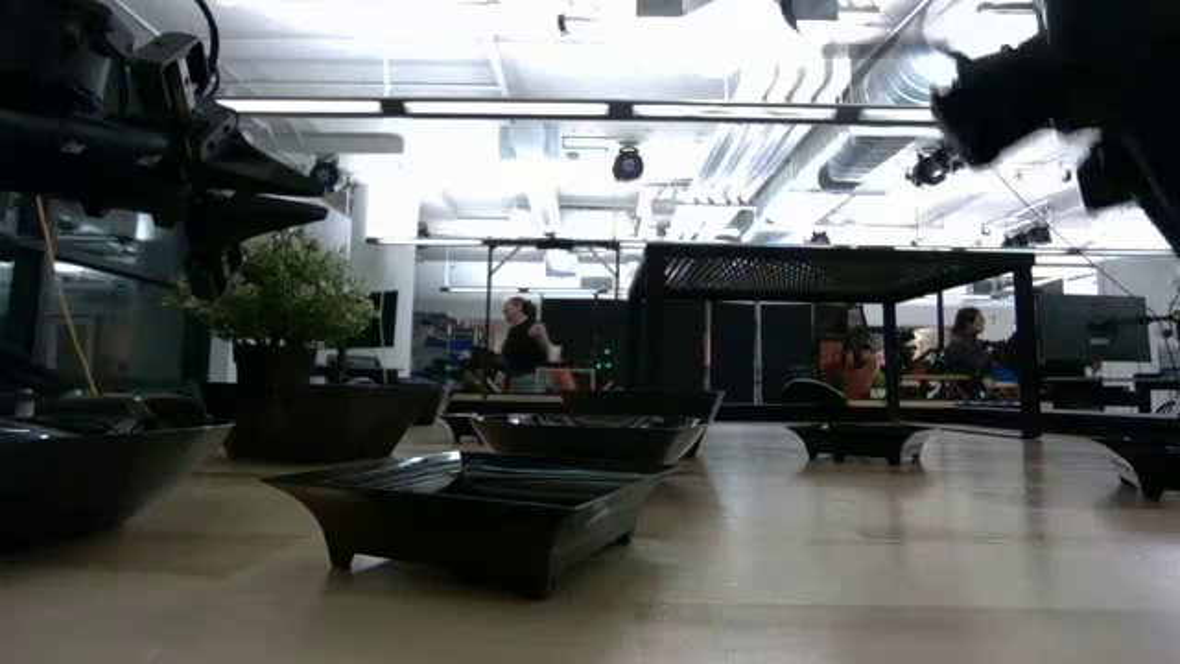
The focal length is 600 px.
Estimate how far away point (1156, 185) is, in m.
0.247
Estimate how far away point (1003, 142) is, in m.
0.325
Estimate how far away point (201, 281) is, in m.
0.441
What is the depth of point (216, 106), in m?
0.447
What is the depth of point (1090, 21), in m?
0.249
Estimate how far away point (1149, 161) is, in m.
0.248
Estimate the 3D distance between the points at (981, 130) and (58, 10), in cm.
56.1
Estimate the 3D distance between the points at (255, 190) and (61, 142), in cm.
11.4
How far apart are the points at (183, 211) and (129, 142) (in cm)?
5.1
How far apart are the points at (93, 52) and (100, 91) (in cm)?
2.4
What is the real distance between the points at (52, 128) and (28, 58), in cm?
4.6
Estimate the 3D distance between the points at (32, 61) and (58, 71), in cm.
1.3
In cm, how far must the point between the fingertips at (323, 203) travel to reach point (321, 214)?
0.9
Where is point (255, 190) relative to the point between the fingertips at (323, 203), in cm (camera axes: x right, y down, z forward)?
-3.2, -0.2, -3.0
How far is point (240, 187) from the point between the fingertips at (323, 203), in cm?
5.3
